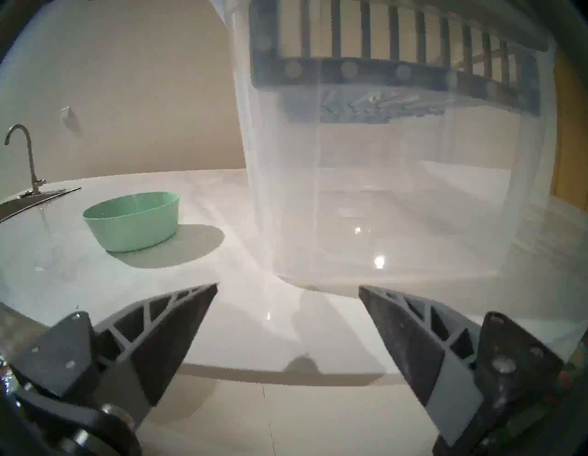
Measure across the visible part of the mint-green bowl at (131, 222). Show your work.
Real size ≈ 9.8 cm
Edge pixels: (91, 230), (178, 213)
Size in the image = √((178 − 91)² + (230 − 213)²) = 89 px
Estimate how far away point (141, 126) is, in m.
1.092
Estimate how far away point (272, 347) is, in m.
0.126
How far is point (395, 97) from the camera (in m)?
0.127
